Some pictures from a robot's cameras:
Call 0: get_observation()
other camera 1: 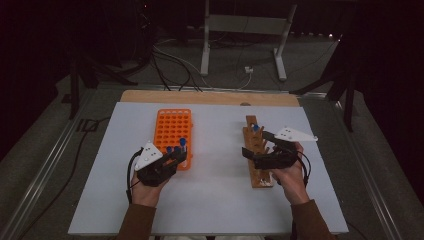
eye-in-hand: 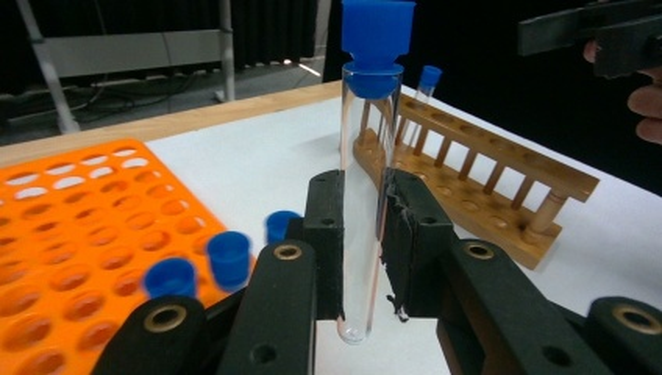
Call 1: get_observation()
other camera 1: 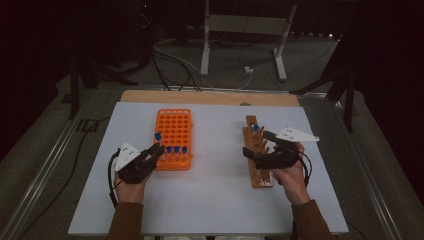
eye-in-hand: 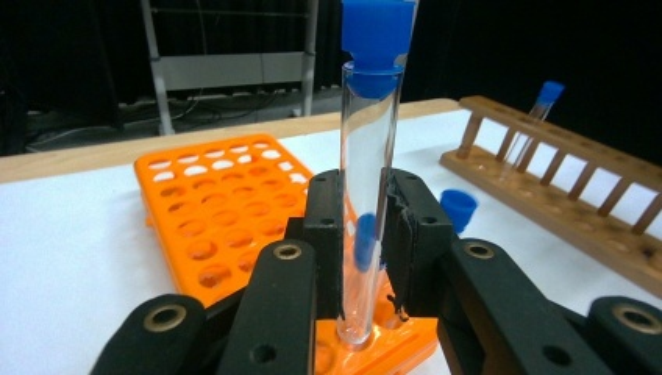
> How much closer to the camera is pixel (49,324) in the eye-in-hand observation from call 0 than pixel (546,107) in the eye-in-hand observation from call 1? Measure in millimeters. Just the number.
160
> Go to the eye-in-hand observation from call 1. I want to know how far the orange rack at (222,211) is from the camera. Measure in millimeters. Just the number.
234
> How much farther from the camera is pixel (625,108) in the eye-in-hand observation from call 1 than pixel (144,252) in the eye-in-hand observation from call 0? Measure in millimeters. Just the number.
661
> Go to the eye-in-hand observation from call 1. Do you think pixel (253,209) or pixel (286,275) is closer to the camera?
pixel (286,275)
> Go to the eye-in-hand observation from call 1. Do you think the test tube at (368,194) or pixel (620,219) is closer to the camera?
test tube at (368,194)
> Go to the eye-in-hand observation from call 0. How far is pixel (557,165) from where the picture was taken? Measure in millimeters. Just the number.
275
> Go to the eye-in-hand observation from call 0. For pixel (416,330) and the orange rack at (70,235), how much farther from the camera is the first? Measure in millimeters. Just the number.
31
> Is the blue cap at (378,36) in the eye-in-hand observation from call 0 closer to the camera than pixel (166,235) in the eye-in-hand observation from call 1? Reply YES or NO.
YES.
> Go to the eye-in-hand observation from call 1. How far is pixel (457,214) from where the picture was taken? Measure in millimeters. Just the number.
148
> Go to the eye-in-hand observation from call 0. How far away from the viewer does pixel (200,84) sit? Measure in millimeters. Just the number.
2060
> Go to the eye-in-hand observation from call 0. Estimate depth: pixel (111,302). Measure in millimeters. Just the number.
173
